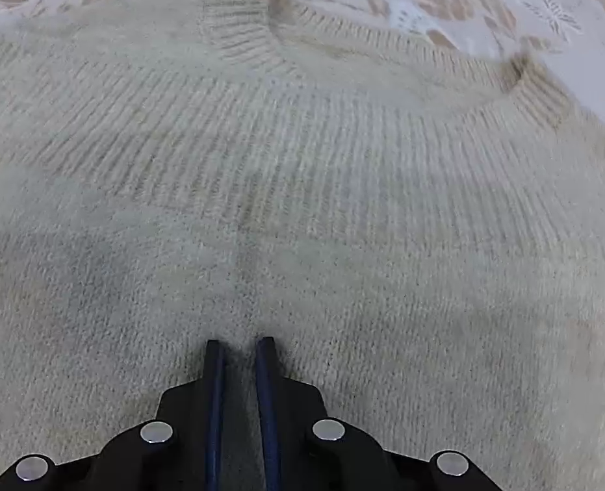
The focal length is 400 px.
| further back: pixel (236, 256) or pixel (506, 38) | pixel (506, 38) |
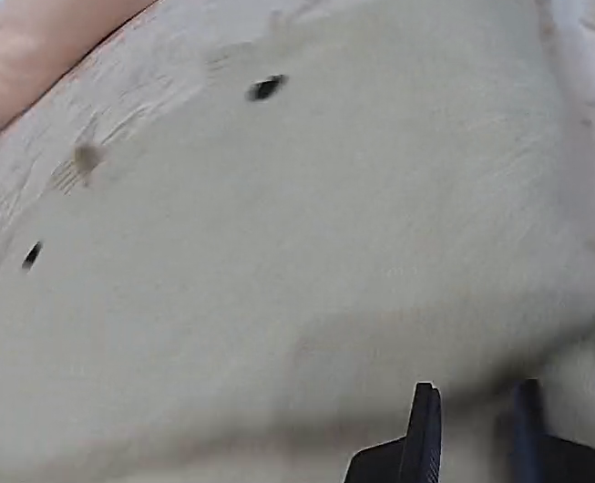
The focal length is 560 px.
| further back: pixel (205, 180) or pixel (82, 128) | pixel (82, 128) |
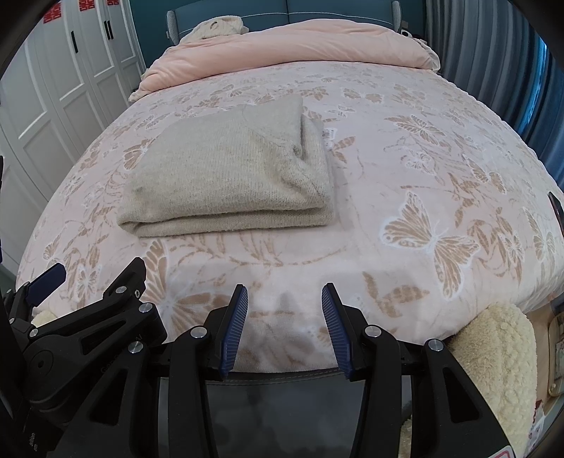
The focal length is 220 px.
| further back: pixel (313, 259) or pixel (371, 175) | pixel (371, 175) |
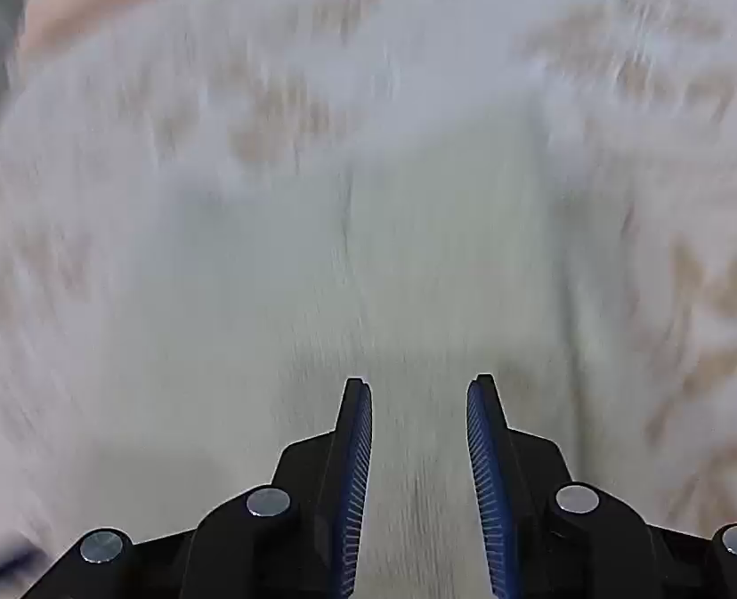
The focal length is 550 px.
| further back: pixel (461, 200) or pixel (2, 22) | pixel (2, 22) |
